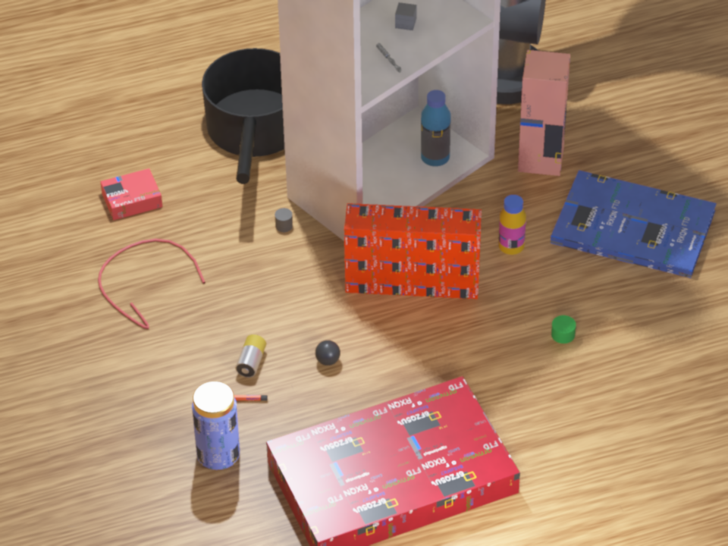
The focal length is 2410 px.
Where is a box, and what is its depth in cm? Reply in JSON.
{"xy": [412, 250], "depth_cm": 374.4}
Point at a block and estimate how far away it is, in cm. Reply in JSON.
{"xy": [406, 16], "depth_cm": 376.8}
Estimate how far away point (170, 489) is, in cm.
356.2
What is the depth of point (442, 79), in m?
4.001
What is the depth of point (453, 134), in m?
4.054
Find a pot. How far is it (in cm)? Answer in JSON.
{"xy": [245, 105], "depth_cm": 412.0}
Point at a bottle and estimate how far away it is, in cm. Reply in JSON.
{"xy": [512, 226], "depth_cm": 383.2}
